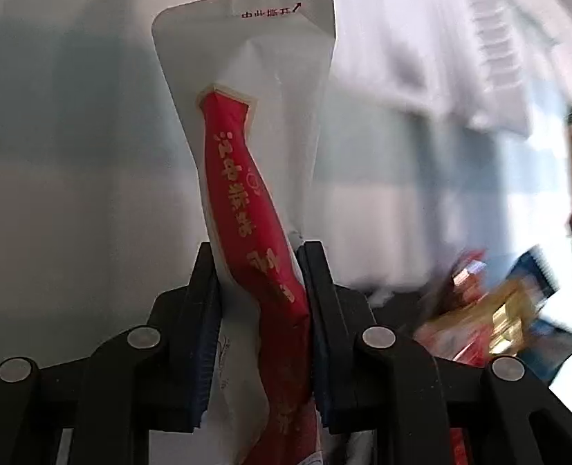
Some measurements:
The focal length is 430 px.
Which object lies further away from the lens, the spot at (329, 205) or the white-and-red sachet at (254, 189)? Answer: spot at (329, 205)
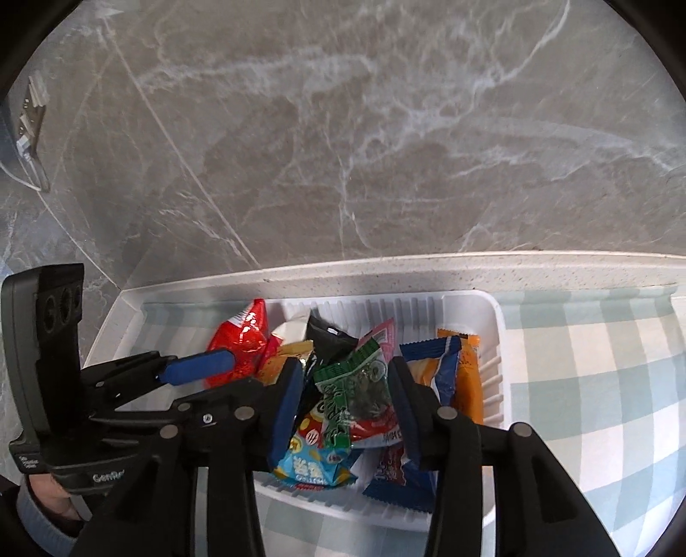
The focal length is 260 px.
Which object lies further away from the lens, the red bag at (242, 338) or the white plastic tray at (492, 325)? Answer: red bag
